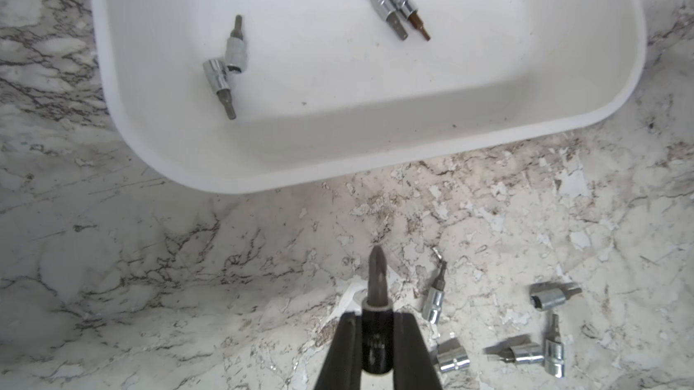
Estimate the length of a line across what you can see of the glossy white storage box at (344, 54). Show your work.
Physical span: about 24.1 cm
Edge pixels: (98, 54), (644, 54)
Span in pixels = 644 - 98 = 546 px
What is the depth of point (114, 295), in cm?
15.5
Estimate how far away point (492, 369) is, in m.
0.17
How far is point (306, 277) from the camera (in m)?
0.17
